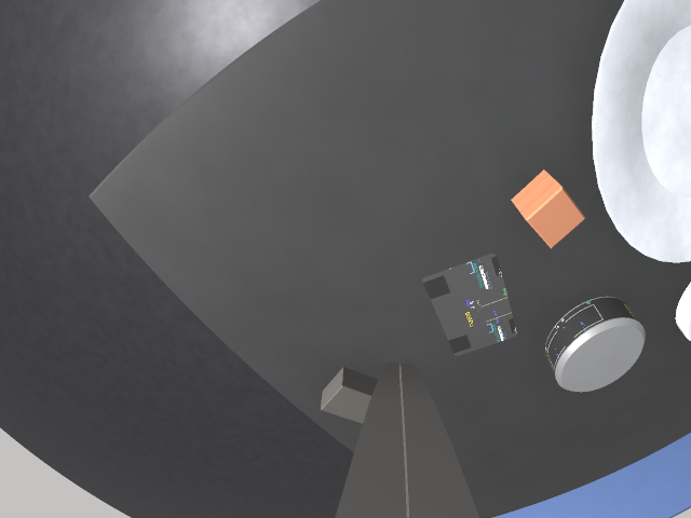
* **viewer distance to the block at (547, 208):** 8 in
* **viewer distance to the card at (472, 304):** 11 in
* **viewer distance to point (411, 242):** 10 in
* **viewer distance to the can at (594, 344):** 10 in
